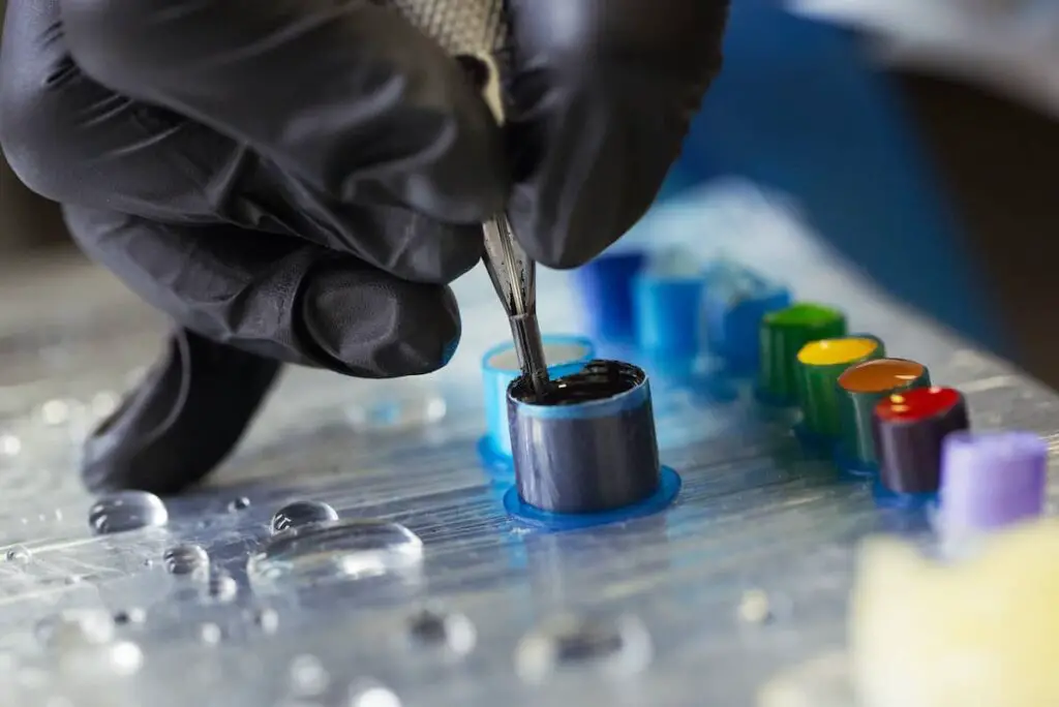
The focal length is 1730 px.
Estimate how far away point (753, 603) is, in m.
0.15
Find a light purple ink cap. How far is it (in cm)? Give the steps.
Location: (991, 479)
Edges: (940, 500), (1048, 455)
Apparent size = √((1048 - 940)² + (500 - 455)²) = 117 px
Physical size ≈ 1.0 cm
Distance = focal length · physical size / apparent size = 1730 · 1.0 / 117 = 14.8 cm
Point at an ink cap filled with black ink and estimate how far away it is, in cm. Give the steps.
Location: (584, 440)
Edges: (516, 486), (651, 396)
Apparent size = √((651 - 516)² + (486 - 396)²) = 162 px
Physical size ≈ 1.6 cm
Distance = focal length · physical size / apparent size = 1730 · 1.6 / 162 = 17.1 cm
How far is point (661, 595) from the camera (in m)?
0.16
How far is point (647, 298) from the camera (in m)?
0.22
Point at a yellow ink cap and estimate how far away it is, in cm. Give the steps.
Location: (826, 378)
Edges: (805, 430), (849, 337)
Apparent size = √((849 - 805)² + (430 - 337)²) = 103 px
Physical size ≈ 1.1 cm
Distance = focal length · physical size / apparent size = 1730 · 1.1 / 103 = 18.5 cm
